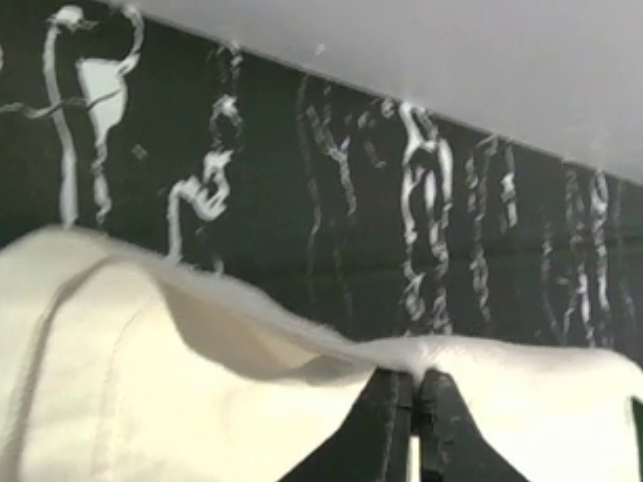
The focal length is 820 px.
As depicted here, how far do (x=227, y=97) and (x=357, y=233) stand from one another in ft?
0.245

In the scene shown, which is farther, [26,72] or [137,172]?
[137,172]

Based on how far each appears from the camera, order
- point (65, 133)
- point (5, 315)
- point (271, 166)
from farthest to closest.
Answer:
point (271, 166) → point (65, 133) → point (5, 315)

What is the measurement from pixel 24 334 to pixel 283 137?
11.8 centimetres

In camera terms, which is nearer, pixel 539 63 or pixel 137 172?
pixel 137 172

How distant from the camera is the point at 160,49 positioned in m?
0.245

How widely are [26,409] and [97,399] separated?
0.015 meters

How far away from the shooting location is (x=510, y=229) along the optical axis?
410mm

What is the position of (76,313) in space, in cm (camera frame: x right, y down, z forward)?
(-5.7, 1.7, 20.0)

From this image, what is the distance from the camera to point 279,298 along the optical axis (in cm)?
27.2

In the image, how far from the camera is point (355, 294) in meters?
0.303

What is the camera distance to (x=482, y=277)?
38.3 centimetres

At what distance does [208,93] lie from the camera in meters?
0.258

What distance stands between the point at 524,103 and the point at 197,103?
0.520ft

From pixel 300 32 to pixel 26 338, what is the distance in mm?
126

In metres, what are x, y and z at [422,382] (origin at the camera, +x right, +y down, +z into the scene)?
(0.017, 0.024, 0.136)

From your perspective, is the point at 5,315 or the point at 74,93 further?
the point at 74,93

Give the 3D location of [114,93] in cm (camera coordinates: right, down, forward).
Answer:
(-5.5, -3.9, 23.1)

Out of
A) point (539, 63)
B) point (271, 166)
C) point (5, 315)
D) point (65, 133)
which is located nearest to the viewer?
point (5, 315)

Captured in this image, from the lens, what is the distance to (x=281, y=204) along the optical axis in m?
0.277

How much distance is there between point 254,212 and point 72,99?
6.9 centimetres

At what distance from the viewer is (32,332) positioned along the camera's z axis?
0.644ft

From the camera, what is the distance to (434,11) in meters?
0.246
